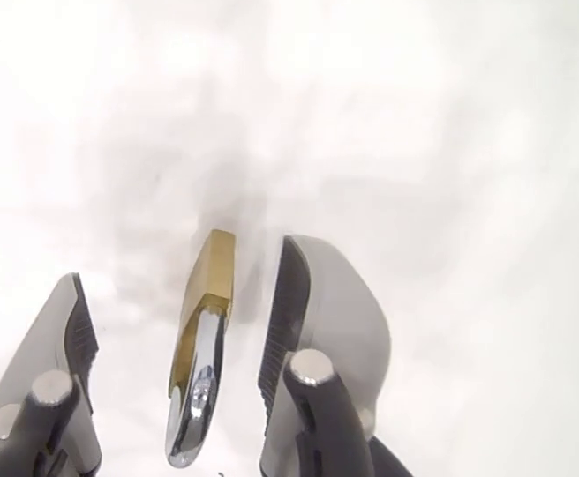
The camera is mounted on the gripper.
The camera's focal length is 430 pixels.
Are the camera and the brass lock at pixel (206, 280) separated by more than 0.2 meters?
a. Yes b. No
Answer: b
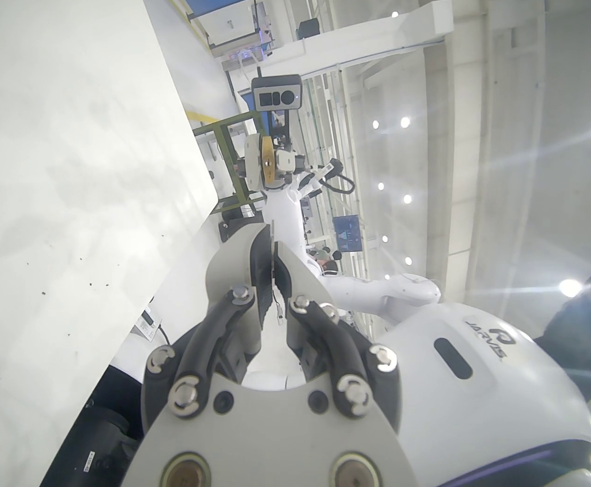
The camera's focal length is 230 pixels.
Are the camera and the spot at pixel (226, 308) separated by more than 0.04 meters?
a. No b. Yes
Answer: b
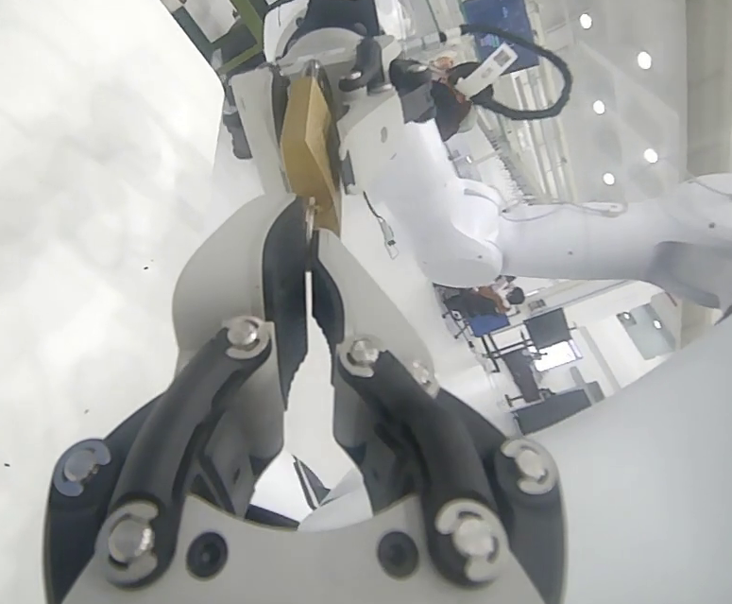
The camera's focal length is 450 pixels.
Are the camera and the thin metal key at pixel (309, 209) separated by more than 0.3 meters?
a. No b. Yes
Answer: a
